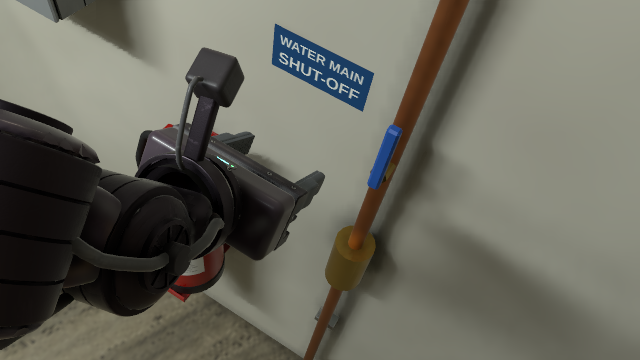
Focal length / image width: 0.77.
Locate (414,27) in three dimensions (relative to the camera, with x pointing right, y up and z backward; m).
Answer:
(0.105, 0.169, -0.550)

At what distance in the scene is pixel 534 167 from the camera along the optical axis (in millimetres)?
593

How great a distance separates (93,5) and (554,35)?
2.387ft

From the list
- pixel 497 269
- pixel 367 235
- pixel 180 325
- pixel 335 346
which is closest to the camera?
pixel 497 269

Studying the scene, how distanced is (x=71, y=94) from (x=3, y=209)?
3.550 ft

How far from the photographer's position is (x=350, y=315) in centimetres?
114.0

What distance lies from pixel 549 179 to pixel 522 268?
18.6 cm

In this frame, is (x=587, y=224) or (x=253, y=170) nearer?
(x=253, y=170)

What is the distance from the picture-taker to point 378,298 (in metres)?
1.01

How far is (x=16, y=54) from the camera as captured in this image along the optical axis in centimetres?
113.1

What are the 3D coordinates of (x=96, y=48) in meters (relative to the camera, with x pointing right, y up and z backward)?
(-0.419, 0.246, -0.932)

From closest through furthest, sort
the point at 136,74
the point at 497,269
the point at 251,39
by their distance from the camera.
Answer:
1. the point at 251,39
2. the point at 497,269
3. the point at 136,74

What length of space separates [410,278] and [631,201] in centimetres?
42.1

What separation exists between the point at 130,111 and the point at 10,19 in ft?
1.03

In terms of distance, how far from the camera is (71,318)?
4.915 feet

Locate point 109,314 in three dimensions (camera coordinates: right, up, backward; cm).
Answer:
(-64.4, -41.1, -152.1)

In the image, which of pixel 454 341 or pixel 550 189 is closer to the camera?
pixel 550 189

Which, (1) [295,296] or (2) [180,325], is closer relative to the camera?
(1) [295,296]

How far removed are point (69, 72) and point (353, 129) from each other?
69.0 cm

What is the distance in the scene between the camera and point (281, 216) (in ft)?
1.07

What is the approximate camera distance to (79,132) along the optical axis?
1.25 meters

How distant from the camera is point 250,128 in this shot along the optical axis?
846mm

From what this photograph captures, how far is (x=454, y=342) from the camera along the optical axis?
0.97 metres
